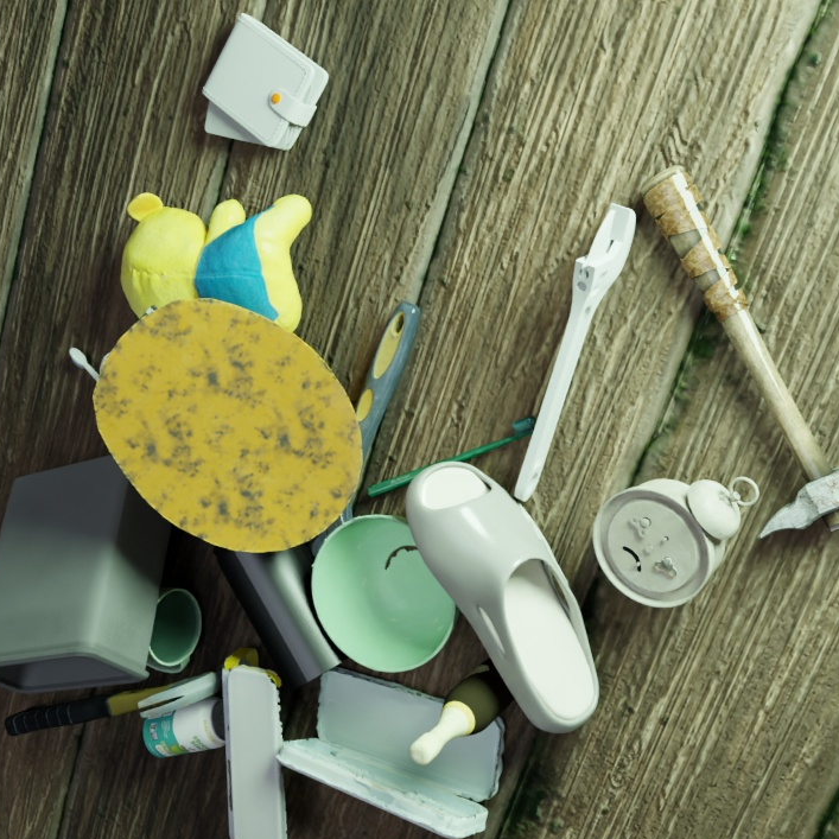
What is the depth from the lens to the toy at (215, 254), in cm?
109.2
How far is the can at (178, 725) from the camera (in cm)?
120.0
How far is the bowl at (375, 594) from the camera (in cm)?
104.0
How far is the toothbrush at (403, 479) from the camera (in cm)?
102.9
